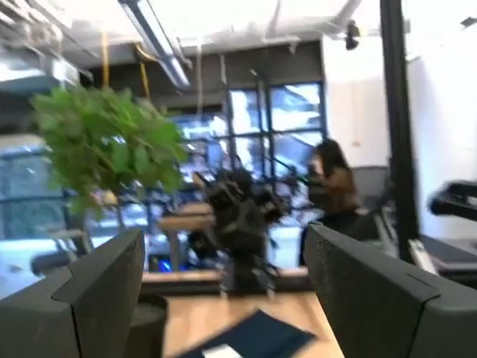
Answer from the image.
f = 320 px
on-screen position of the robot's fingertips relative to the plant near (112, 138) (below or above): Below.
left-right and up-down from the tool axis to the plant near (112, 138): 0.113 metres to the left; 0.034 metres down.
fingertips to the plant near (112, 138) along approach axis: 0.312 metres.
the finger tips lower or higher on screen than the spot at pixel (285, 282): Higher.
